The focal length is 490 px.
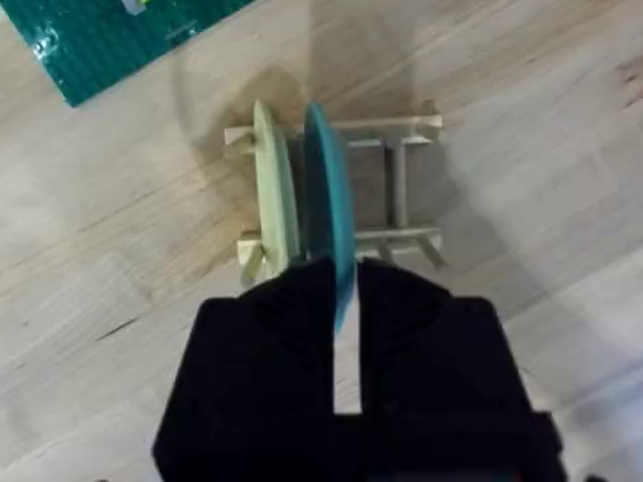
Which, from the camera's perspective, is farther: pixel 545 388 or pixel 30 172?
pixel 545 388

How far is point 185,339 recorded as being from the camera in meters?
0.334

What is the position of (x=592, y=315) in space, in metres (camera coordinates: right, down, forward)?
(0.189, 0.052, 0.335)

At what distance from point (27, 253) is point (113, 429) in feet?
0.446

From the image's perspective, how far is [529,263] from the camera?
323mm

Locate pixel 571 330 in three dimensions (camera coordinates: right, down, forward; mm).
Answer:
(175, 63, 338)

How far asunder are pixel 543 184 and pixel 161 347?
0.273 metres

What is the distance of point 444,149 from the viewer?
0.983 feet

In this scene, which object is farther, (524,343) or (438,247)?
(524,343)

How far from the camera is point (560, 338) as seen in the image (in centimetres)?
34.0

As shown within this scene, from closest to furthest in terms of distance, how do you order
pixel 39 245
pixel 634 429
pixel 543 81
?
pixel 543 81 < pixel 39 245 < pixel 634 429

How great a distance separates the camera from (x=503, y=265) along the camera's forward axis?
323 mm

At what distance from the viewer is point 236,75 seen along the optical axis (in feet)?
0.938

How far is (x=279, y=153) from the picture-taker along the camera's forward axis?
0.707ft

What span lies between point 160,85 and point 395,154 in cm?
14.4

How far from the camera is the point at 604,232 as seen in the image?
1.040 ft

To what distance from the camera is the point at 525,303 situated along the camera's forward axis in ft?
1.086

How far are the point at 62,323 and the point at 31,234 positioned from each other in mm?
61

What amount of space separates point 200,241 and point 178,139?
0.211ft

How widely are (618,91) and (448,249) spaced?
141 mm

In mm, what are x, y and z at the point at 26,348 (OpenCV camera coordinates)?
(-195, 71, 334)

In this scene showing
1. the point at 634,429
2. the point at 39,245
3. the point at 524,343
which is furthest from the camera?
the point at 634,429

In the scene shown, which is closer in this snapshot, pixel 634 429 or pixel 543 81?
pixel 543 81
